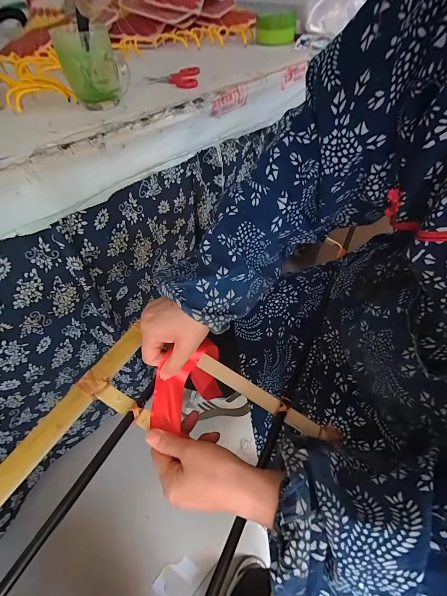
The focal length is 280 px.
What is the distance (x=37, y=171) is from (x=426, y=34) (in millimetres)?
413

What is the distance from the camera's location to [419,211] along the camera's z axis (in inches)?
10.40

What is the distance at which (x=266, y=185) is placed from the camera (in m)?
0.309

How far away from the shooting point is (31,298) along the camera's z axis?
0.457m

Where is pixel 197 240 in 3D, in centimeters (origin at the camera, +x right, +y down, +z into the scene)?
(-6.4, -14.0, 69.3)

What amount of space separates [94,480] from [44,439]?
0.689 metres

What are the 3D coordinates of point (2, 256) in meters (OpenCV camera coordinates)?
(-0.305, -0.057, 0.391)

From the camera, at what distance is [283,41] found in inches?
28.63

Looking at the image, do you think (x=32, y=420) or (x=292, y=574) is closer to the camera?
(x=292, y=574)

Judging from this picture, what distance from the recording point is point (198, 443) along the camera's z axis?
10.88 inches

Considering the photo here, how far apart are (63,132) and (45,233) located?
141 mm

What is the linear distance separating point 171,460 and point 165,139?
46.2 cm

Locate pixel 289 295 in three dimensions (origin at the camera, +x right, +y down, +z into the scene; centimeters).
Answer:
(11.1, -0.5, 47.6)

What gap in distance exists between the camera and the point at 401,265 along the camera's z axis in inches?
14.14

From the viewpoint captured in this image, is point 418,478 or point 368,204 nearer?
point 418,478

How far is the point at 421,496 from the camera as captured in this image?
20.7cm

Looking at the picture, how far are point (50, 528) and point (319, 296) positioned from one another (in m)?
0.433

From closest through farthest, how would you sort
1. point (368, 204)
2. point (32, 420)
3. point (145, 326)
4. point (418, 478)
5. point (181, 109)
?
1. point (418, 478)
2. point (145, 326)
3. point (368, 204)
4. point (181, 109)
5. point (32, 420)

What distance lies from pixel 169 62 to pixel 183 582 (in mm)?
1343

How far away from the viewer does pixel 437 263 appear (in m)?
0.248

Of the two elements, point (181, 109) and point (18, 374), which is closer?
point (181, 109)

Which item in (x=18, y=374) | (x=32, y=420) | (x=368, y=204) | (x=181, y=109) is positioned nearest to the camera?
(x=368, y=204)

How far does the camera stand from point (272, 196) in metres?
0.308
